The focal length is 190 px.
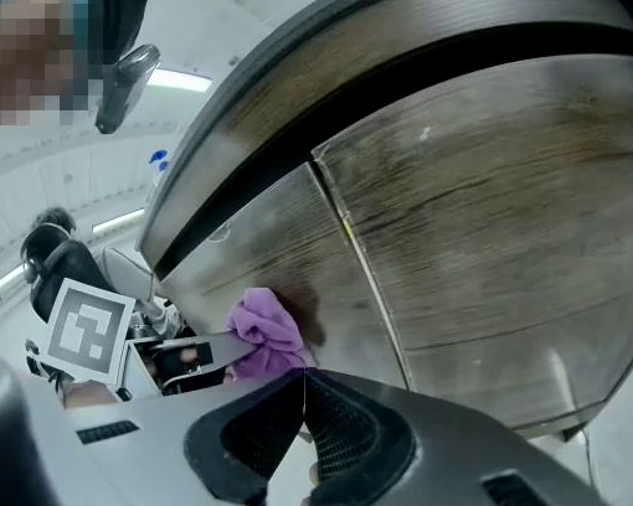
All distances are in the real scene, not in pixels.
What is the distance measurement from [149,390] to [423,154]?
0.238 meters

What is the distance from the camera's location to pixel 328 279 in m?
0.168

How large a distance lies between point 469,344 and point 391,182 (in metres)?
0.161

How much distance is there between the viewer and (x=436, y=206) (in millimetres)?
115

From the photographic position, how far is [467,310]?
13.0 cm

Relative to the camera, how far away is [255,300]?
175 millimetres

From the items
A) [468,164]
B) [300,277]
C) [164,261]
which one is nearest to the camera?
[468,164]

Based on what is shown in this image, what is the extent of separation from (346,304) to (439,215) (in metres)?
0.108

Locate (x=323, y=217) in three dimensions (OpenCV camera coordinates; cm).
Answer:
(0.5, -2.8, 14.7)

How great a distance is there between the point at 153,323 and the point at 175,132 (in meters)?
2.823

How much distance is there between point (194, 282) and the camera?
0.837 feet

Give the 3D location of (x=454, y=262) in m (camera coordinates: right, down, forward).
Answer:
(0.101, 0.004, 0.122)

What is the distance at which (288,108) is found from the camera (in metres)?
0.118

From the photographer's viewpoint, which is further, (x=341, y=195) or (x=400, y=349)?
(x=400, y=349)

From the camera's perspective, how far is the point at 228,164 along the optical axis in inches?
5.95

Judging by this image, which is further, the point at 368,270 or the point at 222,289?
the point at 222,289

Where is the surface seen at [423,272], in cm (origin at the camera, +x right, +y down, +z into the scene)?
(8.2, 1.3, 13.4)

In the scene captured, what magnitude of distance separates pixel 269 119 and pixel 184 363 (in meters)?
0.205

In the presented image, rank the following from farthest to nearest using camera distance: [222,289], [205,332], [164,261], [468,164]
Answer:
[205,332], [164,261], [222,289], [468,164]

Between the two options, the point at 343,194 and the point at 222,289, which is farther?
the point at 222,289

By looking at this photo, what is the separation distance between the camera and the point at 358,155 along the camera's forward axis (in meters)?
0.121

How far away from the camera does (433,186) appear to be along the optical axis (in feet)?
0.364

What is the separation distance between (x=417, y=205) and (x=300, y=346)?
17.0cm
